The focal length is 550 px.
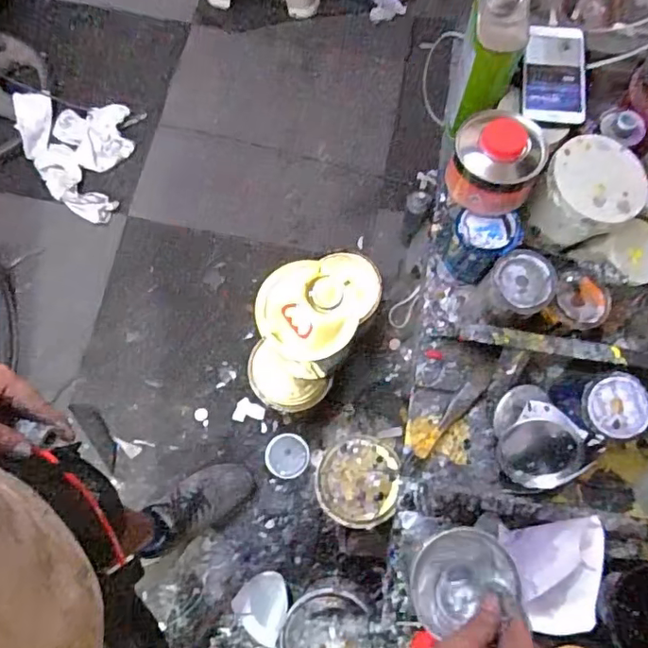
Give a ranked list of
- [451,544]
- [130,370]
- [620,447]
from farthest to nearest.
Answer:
[130,370], [620,447], [451,544]

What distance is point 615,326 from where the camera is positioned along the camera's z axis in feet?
2.408

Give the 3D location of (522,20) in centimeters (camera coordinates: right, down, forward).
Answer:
(23.5, -35.8, 65.0)

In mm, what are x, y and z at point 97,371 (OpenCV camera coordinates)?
(-535, 113, 1304)

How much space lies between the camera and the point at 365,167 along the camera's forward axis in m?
1.398

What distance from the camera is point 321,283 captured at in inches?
35.47

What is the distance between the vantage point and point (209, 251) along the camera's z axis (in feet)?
4.454

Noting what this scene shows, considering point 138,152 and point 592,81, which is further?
point 138,152

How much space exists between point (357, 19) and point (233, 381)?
1.103m

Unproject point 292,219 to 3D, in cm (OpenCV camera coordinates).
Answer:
(-7.9, -26.2, 138.3)

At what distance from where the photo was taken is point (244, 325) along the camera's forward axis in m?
1.294

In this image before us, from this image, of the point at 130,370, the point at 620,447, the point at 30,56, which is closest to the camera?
the point at 620,447

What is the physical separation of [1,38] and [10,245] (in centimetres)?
64.7

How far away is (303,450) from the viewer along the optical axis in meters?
1.234

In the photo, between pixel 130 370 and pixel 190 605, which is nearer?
pixel 190 605

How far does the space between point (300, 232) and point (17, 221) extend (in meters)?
0.704

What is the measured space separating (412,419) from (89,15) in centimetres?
146.6

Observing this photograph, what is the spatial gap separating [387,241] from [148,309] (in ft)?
1.981

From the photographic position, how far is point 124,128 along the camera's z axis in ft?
4.700

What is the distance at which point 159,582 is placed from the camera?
114.5 cm

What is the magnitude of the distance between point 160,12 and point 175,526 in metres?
1.526

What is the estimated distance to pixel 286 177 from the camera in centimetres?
144.9

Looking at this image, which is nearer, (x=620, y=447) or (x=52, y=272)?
(x=620, y=447)
